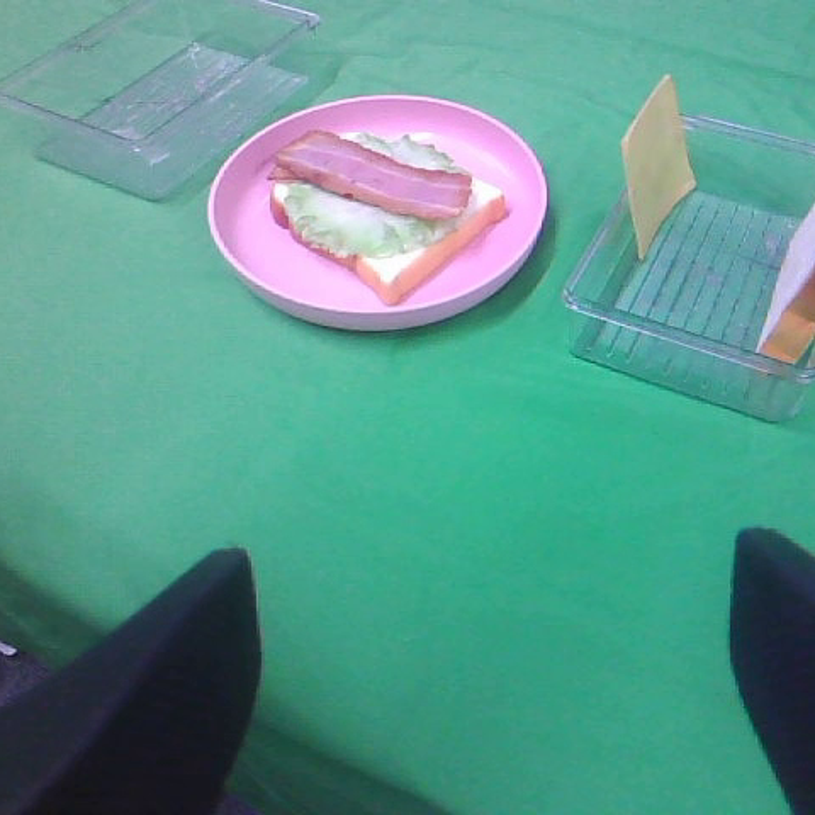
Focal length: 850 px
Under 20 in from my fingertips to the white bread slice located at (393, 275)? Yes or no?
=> Yes.
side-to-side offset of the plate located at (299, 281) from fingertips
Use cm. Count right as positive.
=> -10.0
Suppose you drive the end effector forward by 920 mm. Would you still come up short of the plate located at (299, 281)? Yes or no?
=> No.
